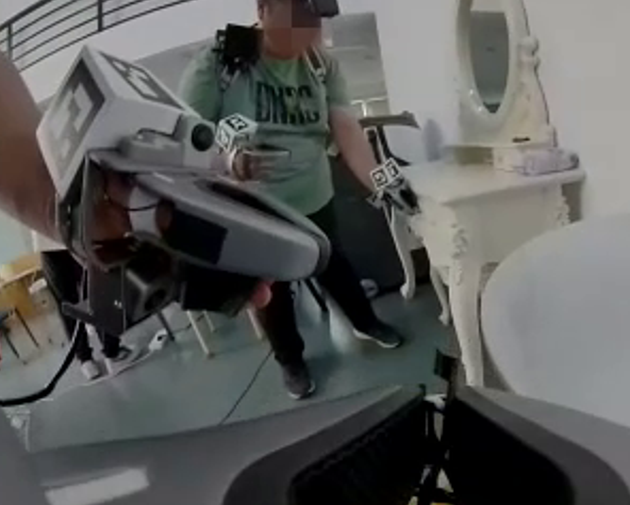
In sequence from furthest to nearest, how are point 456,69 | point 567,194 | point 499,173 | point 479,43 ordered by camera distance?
point 456,69 → point 479,43 → point 499,173 → point 567,194

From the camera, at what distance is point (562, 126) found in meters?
0.697

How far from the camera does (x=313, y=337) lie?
1771 millimetres

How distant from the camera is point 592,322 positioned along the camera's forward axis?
17.5 cm

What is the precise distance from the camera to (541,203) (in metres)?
0.707

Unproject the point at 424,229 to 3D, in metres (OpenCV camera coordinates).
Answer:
(0.336, -0.074, 0.965)

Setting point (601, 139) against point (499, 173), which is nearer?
point (601, 139)

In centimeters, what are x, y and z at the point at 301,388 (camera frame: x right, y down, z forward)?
(-8.1, 57.1, 136.5)

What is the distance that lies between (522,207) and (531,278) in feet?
1.885

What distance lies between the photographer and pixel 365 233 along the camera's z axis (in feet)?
6.175

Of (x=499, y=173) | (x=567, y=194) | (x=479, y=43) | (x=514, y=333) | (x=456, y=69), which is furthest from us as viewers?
(x=456, y=69)

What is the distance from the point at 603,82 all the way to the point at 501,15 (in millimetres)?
581

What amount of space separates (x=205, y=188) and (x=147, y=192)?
0.104ft

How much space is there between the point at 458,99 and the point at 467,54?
0.225 m

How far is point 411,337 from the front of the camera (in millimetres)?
1482

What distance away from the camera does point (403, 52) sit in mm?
2164

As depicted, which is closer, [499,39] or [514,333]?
[514,333]

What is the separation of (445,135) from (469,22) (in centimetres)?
67.4

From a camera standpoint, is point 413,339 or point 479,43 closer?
point 479,43

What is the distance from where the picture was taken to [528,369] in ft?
0.548

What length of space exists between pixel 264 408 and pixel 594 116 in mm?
1591

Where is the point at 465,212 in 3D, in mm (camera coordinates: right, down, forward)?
(360, -101, 724)

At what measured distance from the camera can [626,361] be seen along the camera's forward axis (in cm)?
13.0
